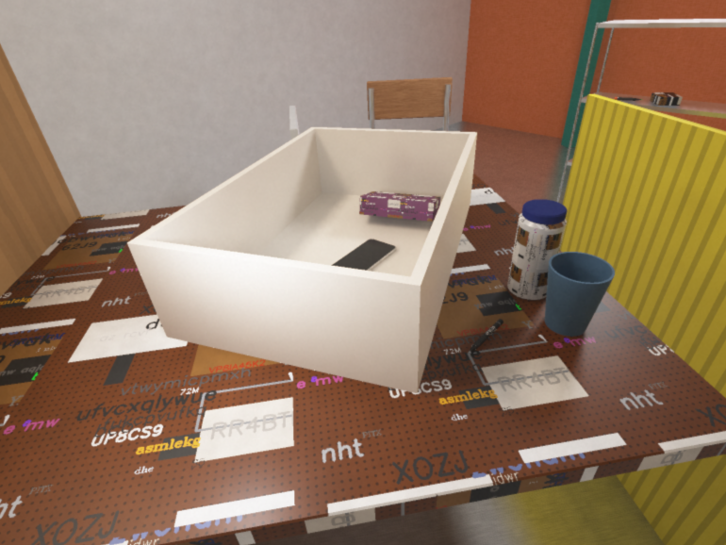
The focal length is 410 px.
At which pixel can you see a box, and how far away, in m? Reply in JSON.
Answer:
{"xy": [400, 206], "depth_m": 0.879}

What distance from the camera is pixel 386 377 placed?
20.93 inches

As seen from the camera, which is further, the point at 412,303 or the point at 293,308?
the point at 293,308

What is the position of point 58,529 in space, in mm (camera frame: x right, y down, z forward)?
(-304, 257, 411)

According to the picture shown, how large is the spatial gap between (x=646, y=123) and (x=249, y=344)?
0.973 m

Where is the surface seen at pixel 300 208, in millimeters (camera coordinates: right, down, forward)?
(-152, -154, 991)

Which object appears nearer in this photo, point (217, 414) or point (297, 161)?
point (217, 414)

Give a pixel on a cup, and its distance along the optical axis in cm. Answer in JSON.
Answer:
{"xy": [572, 295], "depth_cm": 55.5}

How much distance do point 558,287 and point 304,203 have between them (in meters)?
0.634

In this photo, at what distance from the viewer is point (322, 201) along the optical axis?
1.049 metres

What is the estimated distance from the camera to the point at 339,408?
51.5cm

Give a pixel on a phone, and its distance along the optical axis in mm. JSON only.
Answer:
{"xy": [367, 255], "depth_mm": 797}

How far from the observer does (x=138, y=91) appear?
2.419m

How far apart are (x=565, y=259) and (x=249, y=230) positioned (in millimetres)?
557

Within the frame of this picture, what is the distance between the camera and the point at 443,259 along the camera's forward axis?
61.1 centimetres

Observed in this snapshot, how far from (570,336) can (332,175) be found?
0.690 m

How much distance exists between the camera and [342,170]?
3.420 ft

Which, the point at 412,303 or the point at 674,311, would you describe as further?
the point at 674,311

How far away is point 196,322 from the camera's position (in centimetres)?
59.9

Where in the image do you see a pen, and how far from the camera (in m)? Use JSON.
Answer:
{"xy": [486, 335], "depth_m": 0.601}

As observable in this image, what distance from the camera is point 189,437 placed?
49.2 centimetres
